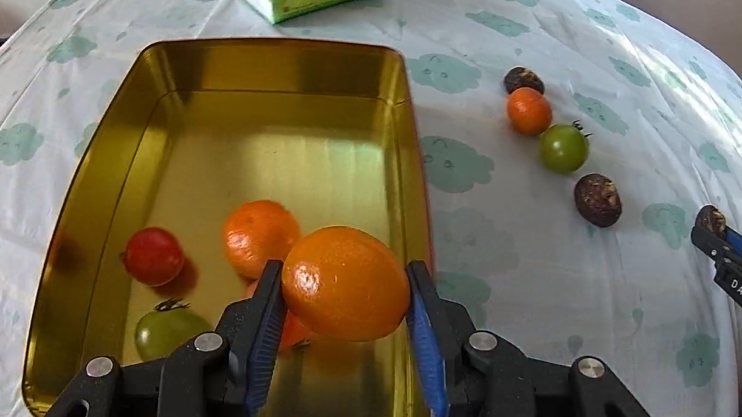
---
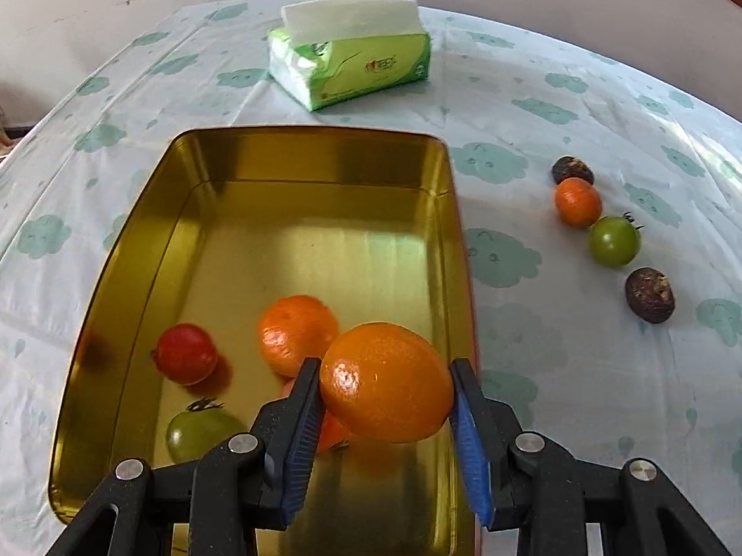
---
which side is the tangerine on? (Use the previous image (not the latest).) right
